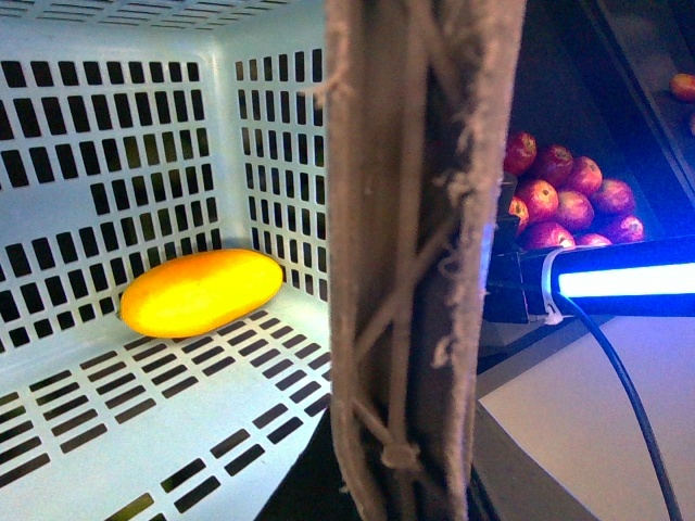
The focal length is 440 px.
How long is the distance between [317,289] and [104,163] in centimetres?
16.8

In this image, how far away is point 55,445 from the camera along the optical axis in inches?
9.50

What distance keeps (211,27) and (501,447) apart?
31.0 centimetres

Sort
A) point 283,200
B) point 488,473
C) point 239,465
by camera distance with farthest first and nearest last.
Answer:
point 283,200 → point 239,465 → point 488,473

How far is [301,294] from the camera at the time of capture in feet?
1.132

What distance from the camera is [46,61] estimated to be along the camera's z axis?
0.791ft

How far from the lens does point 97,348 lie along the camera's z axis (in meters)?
0.308

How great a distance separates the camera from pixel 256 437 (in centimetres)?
24.6

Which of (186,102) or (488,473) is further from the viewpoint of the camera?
(186,102)

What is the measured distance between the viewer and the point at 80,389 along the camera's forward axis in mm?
276

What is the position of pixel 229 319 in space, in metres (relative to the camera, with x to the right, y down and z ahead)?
(-0.087, 0.039, 0.321)

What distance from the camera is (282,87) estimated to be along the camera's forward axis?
11.01 inches

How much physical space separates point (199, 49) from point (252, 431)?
9.98 inches

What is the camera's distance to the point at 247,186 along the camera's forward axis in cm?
33.7

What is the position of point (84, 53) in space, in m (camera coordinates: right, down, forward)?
(-0.155, -0.125, 0.252)

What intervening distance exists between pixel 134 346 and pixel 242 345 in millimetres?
79

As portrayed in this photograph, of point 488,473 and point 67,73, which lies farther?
point 67,73

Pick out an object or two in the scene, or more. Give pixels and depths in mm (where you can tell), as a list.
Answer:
- lit blue strip [630,280]
- basket handle [418,250]
- wall [226,96]: 312 mm
